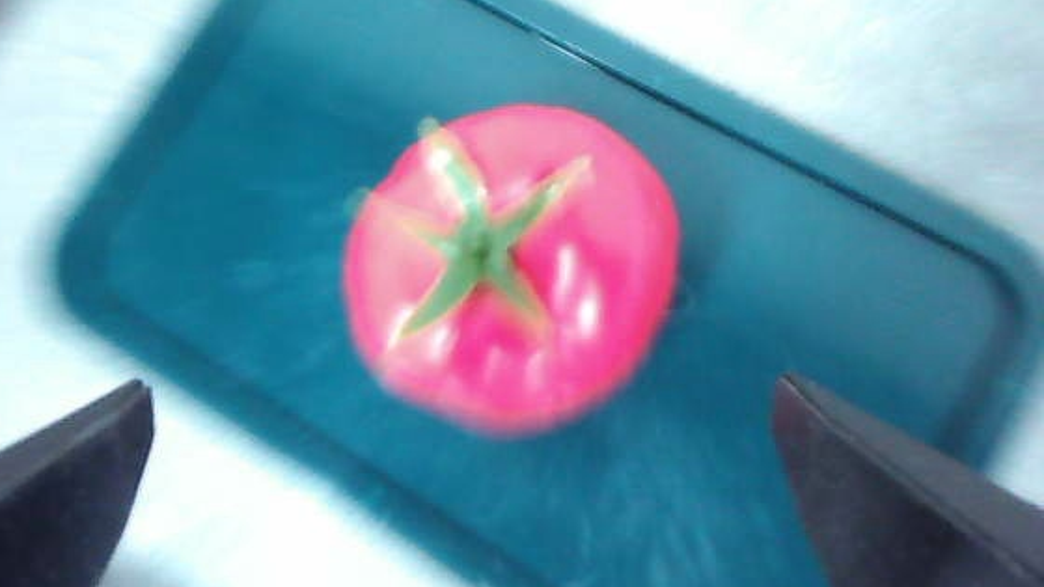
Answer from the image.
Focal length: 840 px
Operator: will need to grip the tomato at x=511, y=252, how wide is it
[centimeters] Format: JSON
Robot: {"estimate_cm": 7.4}
